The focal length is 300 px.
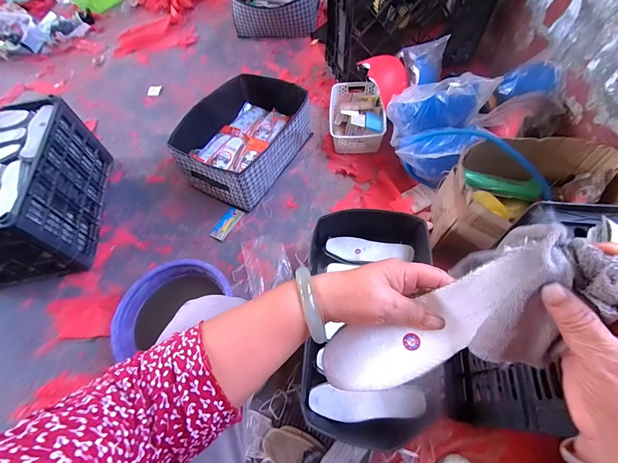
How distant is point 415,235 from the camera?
2.585 feet

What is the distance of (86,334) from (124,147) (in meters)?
0.757

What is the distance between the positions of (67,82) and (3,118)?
72.7cm

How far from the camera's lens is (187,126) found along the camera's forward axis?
994mm

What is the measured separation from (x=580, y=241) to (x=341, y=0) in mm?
1164

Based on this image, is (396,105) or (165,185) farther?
(165,185)

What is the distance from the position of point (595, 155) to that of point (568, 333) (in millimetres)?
775

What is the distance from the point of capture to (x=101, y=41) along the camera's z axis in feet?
5.246

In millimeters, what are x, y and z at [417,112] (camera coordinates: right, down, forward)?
(302, -332, 846)

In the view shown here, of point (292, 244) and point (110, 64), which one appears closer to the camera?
point (292, 244)

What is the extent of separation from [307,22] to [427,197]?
1129 millimetres

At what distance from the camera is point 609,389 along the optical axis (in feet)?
0.586

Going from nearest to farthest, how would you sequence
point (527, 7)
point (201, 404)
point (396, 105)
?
point (201, 404)
point (396, 105)
point (527, 7)

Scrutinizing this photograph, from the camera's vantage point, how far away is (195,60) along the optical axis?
1503 millimetres

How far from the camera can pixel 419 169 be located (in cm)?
92.8

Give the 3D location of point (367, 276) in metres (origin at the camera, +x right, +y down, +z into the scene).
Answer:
(0.053, 0.040, 0.274)

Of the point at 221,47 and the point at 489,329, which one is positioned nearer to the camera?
the point at 489,329

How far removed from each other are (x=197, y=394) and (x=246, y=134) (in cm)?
98.8

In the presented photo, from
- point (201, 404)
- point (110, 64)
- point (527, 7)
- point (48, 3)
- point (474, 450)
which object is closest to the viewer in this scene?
point (201, 404)

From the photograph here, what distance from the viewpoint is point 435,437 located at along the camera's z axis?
67.4cm

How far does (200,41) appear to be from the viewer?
1590 mm

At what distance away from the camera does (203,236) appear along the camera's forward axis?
98.6 cm

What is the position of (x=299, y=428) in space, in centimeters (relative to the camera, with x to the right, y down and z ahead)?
(-2.1, 44.3, 68.1)
